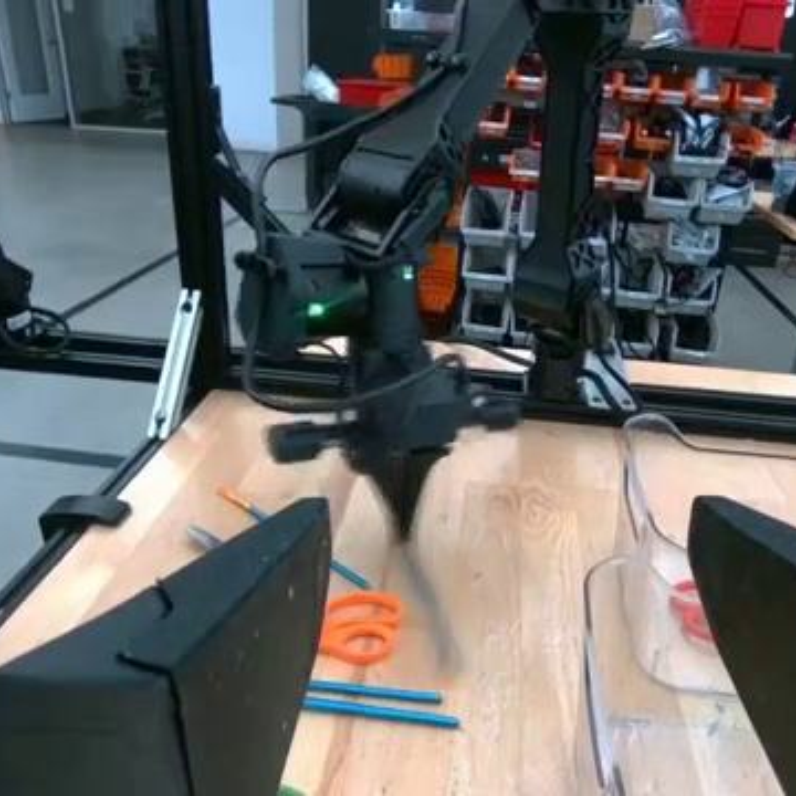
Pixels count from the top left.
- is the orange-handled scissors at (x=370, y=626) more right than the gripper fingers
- No.
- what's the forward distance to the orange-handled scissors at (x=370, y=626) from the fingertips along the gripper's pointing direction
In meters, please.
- 0.281 m or so.
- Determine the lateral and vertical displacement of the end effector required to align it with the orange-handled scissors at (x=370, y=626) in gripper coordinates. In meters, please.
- Go 0.055 m to the left and 0.240 m down.
